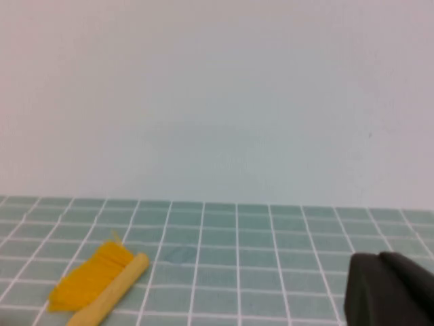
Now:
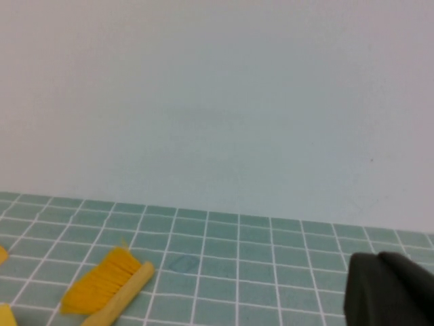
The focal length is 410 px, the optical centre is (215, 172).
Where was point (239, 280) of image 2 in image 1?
[239, 268]
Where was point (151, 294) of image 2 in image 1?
[146, 286]
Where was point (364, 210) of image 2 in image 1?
[367, 190]
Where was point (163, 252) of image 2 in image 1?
[158, 244]
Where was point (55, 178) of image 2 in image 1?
[42, 178]
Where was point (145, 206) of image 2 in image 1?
[138, 200]
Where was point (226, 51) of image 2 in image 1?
[210, 29]
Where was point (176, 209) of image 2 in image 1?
[170, 202]
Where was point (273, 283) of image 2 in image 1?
[276, 268]
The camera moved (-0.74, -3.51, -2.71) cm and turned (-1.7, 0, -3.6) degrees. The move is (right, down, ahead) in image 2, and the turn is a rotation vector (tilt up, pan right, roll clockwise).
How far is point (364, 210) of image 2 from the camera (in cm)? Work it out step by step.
In image 1: (367, 190)
Lens distortion: small
With the camera's turn undone = (367, 190) rotated by (1.7, 0, 3.6) degrees = (366, 187)
Parallax in y = 187 - 210 = -23 px
Pixels from centre = 187 - 172 = 15 px
Depth = (focal length · move down - pixels from centre · move ahead) / parallax = (410 · (-3.51) - 15 · (-2.71)) / (-23) = (-1439.1 - (-40.65)) / (-23) = -1398.45 / (-23) = 60.8 cm
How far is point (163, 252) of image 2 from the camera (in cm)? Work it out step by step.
In image 1: (158, 244)
Lens distortion: small
With the camera's turn undone = (158, 244) rotated by (1.7, 0, 3.6) degrees = (154, 228)
Parallax in y = 228 - 252 = -24 px
Pixels from centre = 228 - 172 = 56 px
Depth = (focal length · move down - pixels from centre · move ahead) / parallax = (410 · (-3.51) - 56 · (-2.71)) / (-24) = (-1439.1 - (-151.76)) / (-24) = -1287.34 / (-24) = 53.6 cm
